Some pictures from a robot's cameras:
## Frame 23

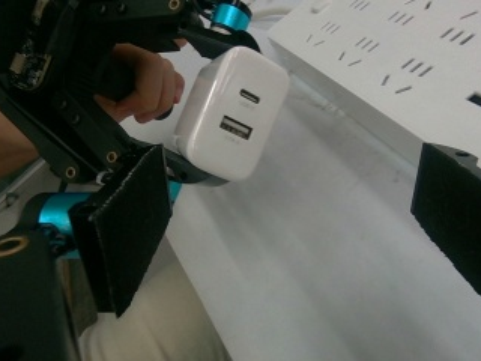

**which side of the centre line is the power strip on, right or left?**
right

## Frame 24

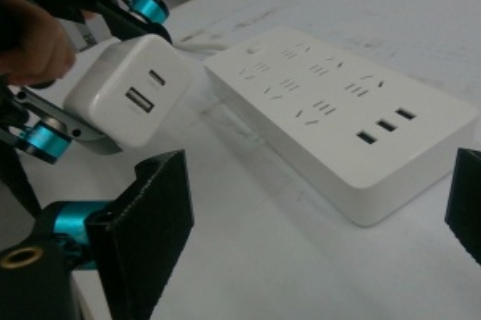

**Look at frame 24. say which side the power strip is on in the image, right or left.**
right

